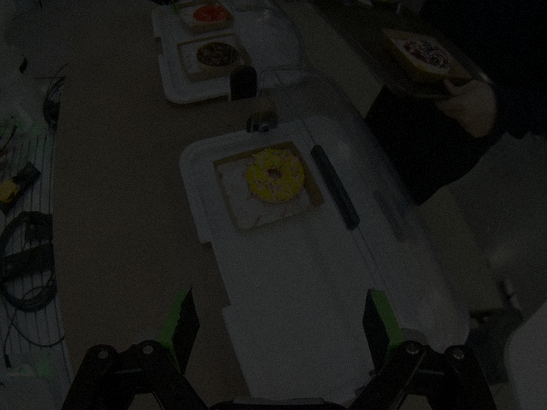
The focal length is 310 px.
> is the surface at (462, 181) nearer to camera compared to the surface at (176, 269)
no
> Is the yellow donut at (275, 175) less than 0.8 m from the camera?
yes
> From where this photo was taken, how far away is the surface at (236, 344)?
about 0.38 m
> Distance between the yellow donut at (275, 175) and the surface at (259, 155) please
about 0.04 m
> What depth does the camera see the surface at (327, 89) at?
about 0.40 m
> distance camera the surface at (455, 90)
about 0.38 m
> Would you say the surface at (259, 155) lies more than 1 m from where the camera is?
no
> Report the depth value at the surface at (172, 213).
about 0.48 m
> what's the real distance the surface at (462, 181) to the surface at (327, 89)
about 1.78 m
